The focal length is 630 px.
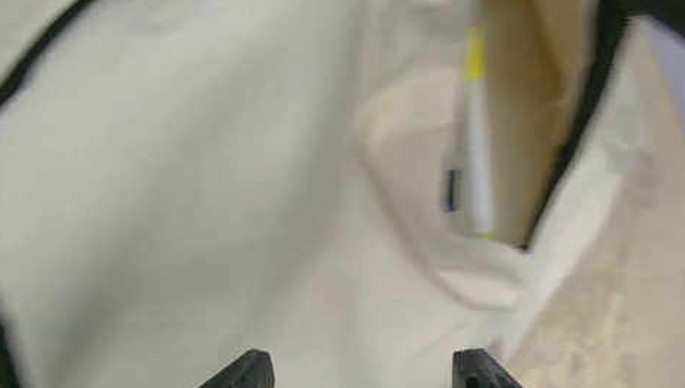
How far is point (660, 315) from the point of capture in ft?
1.72

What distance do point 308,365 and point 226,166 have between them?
0.11 m

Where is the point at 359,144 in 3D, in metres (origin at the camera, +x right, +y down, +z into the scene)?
(0.008, -0.022, 0.295)

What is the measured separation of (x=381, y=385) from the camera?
308 mm

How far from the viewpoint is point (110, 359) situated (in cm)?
20.9

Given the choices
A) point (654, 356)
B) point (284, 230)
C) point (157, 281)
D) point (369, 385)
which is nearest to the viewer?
point (157, 281)

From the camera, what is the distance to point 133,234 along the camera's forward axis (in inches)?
8.05

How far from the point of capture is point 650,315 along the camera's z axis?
1.701 ft

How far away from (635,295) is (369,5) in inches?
15.49

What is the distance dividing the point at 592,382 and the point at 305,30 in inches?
14.78

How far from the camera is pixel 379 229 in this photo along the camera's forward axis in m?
0.32

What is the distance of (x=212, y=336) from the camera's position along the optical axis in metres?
0.23

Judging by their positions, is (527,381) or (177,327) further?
(527,381)

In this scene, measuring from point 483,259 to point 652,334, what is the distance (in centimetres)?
29.8

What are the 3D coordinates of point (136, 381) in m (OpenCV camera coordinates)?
(-0.069, 0.064, 0.215)

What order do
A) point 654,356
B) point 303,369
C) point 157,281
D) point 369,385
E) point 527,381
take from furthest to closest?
point 654,356 > point 527,381 > point 369,385 > point 303,369 > point 157,281

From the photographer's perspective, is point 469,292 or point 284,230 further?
point 469,292

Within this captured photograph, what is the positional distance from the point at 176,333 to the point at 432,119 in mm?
146

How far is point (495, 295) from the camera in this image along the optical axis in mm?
318

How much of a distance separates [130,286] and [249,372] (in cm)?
10.0

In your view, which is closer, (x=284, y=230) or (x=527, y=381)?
(x=284, y=230)

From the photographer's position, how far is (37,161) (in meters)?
0.19

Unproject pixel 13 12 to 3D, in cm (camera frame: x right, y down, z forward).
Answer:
(-10.0, -5.5, 20.8)
